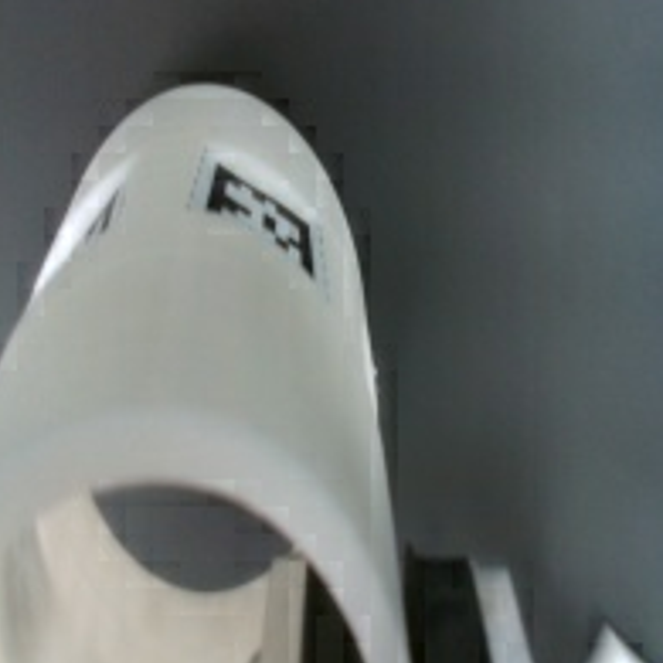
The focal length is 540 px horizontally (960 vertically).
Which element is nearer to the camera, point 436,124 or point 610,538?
point 436,124

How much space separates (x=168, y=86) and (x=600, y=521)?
0.179m

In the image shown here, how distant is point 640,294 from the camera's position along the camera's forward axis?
192 millimetres

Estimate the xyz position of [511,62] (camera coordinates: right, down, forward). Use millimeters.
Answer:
(60, -50, 175)

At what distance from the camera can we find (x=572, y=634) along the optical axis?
0.212m

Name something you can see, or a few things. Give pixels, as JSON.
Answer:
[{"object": "shade", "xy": [202, 345]}]

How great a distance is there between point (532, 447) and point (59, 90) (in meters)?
0.172

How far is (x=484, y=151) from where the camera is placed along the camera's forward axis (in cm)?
17.9

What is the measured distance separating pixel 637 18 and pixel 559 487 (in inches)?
3.82

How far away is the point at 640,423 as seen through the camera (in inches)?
7.89

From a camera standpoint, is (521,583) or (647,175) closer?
(647,175)

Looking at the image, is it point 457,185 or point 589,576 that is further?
point 589,576

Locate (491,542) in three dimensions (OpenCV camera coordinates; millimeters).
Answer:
(60, 45, 202)

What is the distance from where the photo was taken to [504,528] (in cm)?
20.2

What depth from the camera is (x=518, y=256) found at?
0.186 metres

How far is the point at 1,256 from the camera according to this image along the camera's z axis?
169 millimetres

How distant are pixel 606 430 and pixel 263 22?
0.489 feet

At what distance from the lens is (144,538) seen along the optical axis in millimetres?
188
